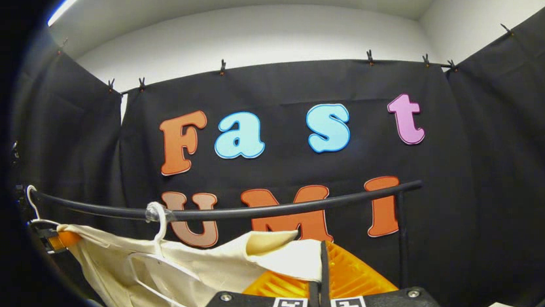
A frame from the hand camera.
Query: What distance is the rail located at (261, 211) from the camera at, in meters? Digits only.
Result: 0.291
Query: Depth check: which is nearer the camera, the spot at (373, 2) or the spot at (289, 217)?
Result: spot at (289, 217)
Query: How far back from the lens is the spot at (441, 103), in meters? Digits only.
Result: 0.853
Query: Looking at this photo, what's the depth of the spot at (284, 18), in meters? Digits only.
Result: 1.509
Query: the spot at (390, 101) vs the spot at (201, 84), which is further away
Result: spot at (201, 84)
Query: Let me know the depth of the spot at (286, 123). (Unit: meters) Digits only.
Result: 0.946
